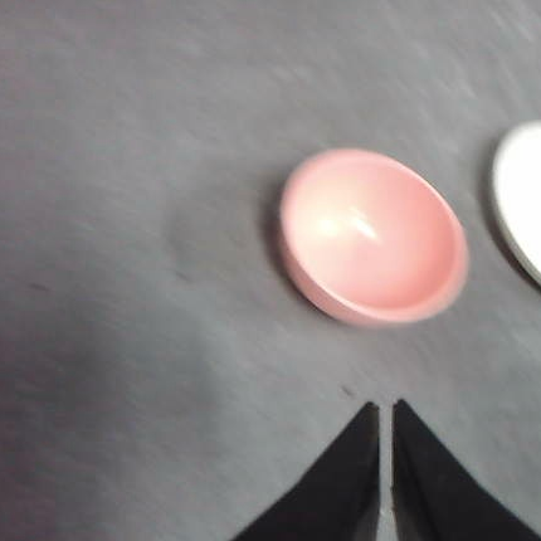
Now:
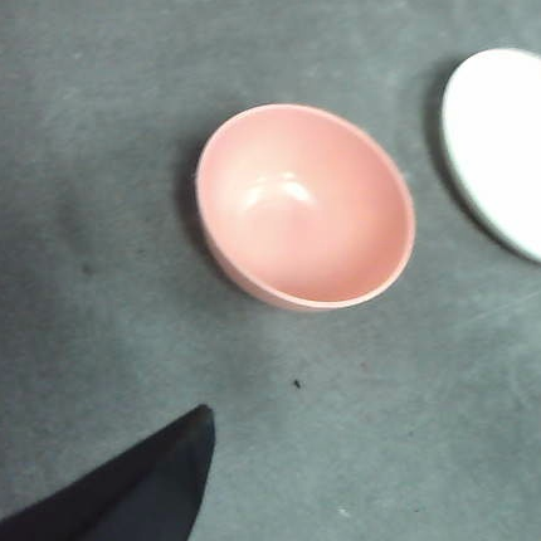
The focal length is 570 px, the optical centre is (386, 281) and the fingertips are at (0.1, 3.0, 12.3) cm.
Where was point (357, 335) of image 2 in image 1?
[404, 355]
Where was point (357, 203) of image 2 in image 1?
[417, 241]
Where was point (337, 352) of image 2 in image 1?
[385, 368]
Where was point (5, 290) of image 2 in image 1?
[113, 287]
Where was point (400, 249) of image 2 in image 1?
[452, 280]
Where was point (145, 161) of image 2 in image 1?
[239, 196]
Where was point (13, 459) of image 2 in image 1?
[105, 427]
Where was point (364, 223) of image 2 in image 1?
[421, 258]
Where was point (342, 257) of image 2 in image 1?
[399, 285]
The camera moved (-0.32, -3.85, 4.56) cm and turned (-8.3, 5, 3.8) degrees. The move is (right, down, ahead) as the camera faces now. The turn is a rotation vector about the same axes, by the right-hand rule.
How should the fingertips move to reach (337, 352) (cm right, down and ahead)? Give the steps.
Same point in image 1: (385, 368)
Lens distortion: small
With the camera's turn undone = (385, 368) rotated by (8.3, -5, -3.8) degrees = (338, 286)
Disparity in y = 286 − 352 = -66 px
Pixels from centre = 286 − 281 = 5 px
Depth = (focal length × move down − pixels from centre × move ahead) / disparity = (570 × (-3.85) − 5 × 4.56) / (-66) = (-2194.5 − 22.8) / (-66) = -2217.3 / (-66) = 33.6 cm
Right of the camera = (x − centre x) × depth / focal length = (337 − 386) × 33.6 / 570 = -2.9 cm
Down from the camera = (y − centre y) × depth / focal length = (352 − 281) × 33.6 / 570 = 4.2 cm
Offset = (right, down, depth) − fingertips = (-2.9, 4.2, 33.6) − (0.1, 3.0, 12.3) = (-3.0, 1.2, 21.3) cm
Is that point where the fingertips would close? no
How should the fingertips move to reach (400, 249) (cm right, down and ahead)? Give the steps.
Same point in image 1: (452, 280)
Lens distortion: small
With the camera's turn undone = (452, 280) rotated by (8.3, -5, -3.8) degrees = (399, 194)
Disparity in y = 194 − 249 = -55 px
Pixels from centre = 194 − 281 = -87 px
Depth = (focal length × move down − pixels from centre × move ahead) / disparity = (570 × (-3.85) − (-87) × 4.56) / (-55) = (-2194.5 − (-396.72)) / (-55) = -1797.78 / (-55) = 32.7 cm
Right of the camera = (x − centre x) × depth / focal length = (400 − 386) × 32.7 / 570 = 0.8 cm
Down from the camera = (y − centre y) × depth / focal length = (249 − 281) × 32.7 / 570 = -1.8 cm
Offset = (right, down, depth) − fingertips = (0.8, -1.8, 32.7) − (0.1, 3.0, 12.3) = (0.7, -4.8, 20.4) cm
Is that point where the fingertips would close? no
